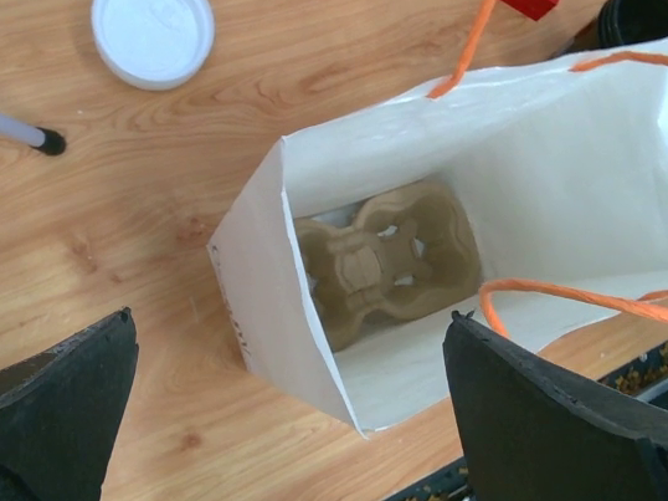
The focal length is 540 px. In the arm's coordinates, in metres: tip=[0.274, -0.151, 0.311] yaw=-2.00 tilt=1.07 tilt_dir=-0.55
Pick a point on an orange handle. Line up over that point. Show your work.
Orange handle: pixel (638, 56)
Where the gripper would land: (211, 341)
Offset right in the picture ≈ 0.163 m
Offset up in the picture ≈ 0.121 m
Picture right, in the arm's axes = (cos(yaw), sin(yaw)) = (cos(-2.00), sin(-2.00)) = (-0.416, -0.909)
Picture up, in the arm's axes = (-sin(yaw), cos(yaw)) = (0.909, -0.416)
Move = offset right * picture right + offset up * picture up = 0.163 * (-0.416, -0.909) + 0.121 * (0.909, -0.416) = (0.042, -0.199) m
Goal = tip + move = (0.274, -0.151) + (0.042, -0.199) = (0.316, -0.350) m
Length of the move = sqrt(0.042^2 + (-0.199)^2) = 0.203 m
Lined up already (within 0.02 m)? 0.203 >= 0.02, so no
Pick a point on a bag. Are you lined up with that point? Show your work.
Bag: pixel (590, 156)
Where the gripper would land: (211, 341)
Offset right in the picture ≈ 0.190 m
Offset up in the picture ≈ 0.100 m
Picture right, in the arm's axes = (cos(yaw), sin(yaw)) = (cos(-2.00), sin(-2.00)) = (-0.416, -0.909)
Picture up, in the arm's axes = (-sin(yaw), cos(yaw)) = (0.909, -0.416)
Move = offset right * picture right + offset up * picture up = 0.190 * (-0.416, -0.909) + 0.100 * (0.909, -0.416) = (0.012, -0.214) m
Goal = tip + move = (0.274, -0.151) + (0.012, -0.214) = (0.286, -0.365) m
Length of the move = sqrt(0.012^2 + (-0.214)^2) = 0.214 m
Lined up (within 0.02 m)? 0.214 >= 0.02, so no
